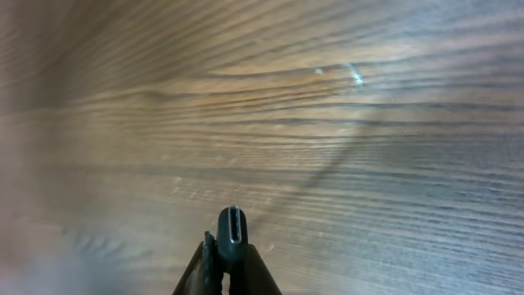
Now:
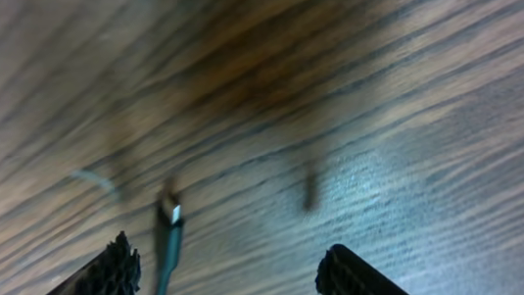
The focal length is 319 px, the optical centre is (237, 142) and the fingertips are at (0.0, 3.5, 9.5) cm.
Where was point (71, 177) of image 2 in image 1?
[340, 65]
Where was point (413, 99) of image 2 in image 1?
out of view
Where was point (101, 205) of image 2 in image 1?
[345, 91]
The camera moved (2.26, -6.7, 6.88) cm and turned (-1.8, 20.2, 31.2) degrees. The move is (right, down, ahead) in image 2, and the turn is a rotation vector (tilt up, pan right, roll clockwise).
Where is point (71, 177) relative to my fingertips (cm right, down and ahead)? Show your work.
Same point in image 1: (340, 65)
Lens distortion: small
Corrected for the turn = (340, 65) rotated by (1.8, -20.2, -31.2) degrees = (174, 45)
Shift in y = 45 - 177 = -132 px
Pixels from centre = 45 - 142 = -97 px
Depth = (focal length · move down - pixels from centre · move ahead) / shift = (319 · (-6.7) - (-97) · 6.88) / (-132) = (-2137.3 - (-667.36)) / (-132) = -1469.94 / (-132) = 11.1 cm
Right of the camera = (x - centre x) · depth / focal length = (71 - 237) · 11.1 / 319 = -5.8 cm
Down from the camera = (y - centre y) · depth / focal length = (177 - 142) · 11.1 / 319 = 1.2 cm
From the fingertips = (right, down, depth) - fingertips = (-5.8, 1.2, 11.1) - (0.0, 3.5, 9.5) = (-5.8, -2.3, 1.6) cm
Is that point where the fingertips would close? no
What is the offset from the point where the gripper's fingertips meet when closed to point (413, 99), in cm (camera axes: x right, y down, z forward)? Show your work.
Same point in image 1: out of view, so can't triangulate
Depth by eye ≈ 9.2 cm
Right of the camera = (x - centre x) · depth / focal length = (413 - 237) · 9.2 / 319 = 5.1 cm
Down from the camera = (y - centre y) · depth / focal length = (99 - 142) · 9.2 / 319 = -1.2 cm
From the fingertips = (right, down, depth) - fingertips = (5.1, -1.2, 9.2) - (0.0, 3.5, 9.5) = (5.1, -4.7, -0.3) cm
Is that point where the fingertips would close? no
